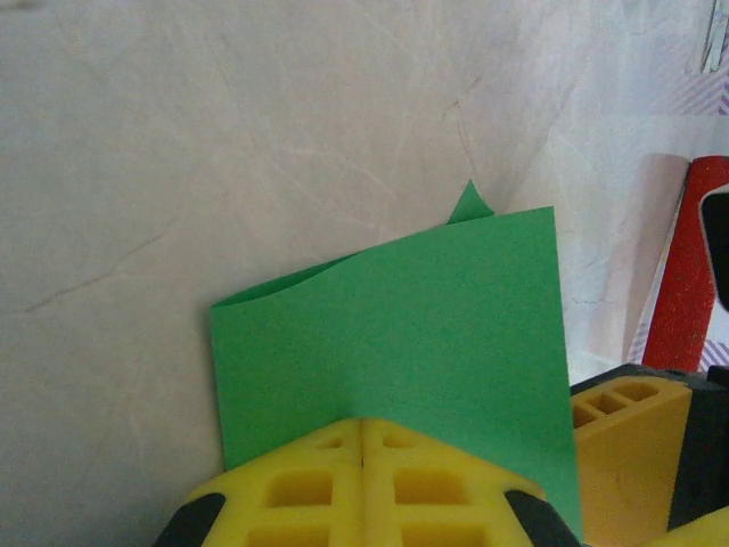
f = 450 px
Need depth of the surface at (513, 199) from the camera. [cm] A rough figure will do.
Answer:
13 cm
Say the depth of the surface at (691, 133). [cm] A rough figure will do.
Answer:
36 cm
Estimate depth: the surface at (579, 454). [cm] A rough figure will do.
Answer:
12 cm
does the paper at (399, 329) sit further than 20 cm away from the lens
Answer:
no
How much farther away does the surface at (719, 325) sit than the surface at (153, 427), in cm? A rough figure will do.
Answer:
48 cm
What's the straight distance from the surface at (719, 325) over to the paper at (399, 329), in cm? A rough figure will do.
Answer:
62 cm
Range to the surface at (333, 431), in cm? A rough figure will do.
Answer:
8 cm
